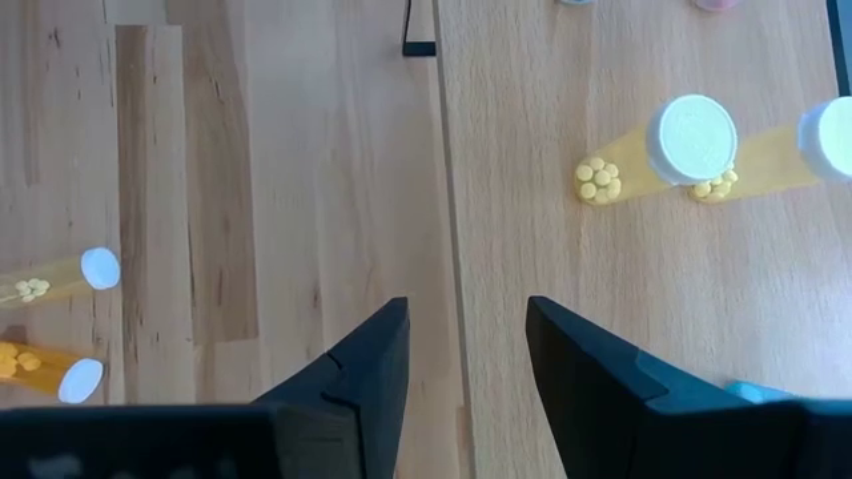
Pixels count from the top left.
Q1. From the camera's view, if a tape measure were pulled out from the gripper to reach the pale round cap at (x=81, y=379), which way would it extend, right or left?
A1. Left

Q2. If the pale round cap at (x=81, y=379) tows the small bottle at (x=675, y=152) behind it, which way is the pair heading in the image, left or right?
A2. Left

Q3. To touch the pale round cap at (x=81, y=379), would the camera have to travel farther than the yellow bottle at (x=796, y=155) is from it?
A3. Yes

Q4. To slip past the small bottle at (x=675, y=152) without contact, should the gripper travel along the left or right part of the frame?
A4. Left

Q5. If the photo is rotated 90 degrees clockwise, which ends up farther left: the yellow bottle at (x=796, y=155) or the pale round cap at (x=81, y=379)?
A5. The pale round cap

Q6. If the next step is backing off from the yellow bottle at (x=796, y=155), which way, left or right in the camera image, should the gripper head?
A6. Left

